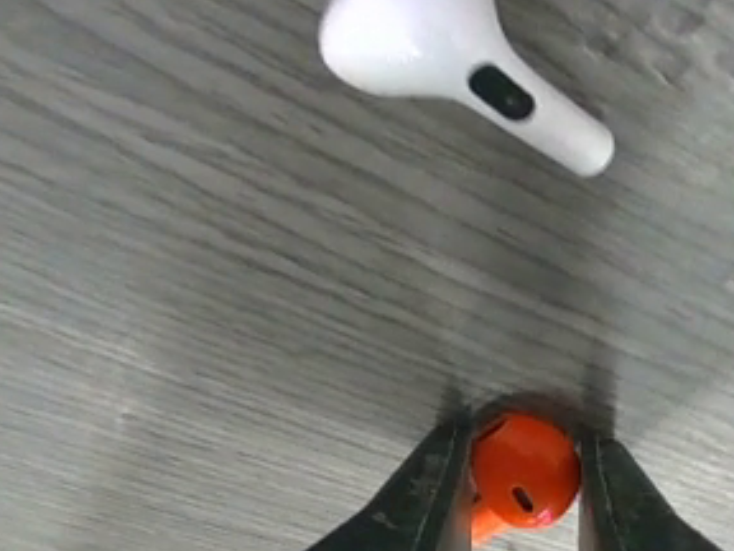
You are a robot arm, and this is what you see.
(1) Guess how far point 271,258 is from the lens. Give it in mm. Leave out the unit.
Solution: 124
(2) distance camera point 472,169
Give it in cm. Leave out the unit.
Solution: 11.2
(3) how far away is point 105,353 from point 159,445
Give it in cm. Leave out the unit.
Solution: 2.0
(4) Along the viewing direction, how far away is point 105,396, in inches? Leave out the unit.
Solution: 5.7
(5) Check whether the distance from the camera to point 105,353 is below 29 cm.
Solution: Yep
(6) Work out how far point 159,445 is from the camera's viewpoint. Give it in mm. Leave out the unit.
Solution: 152
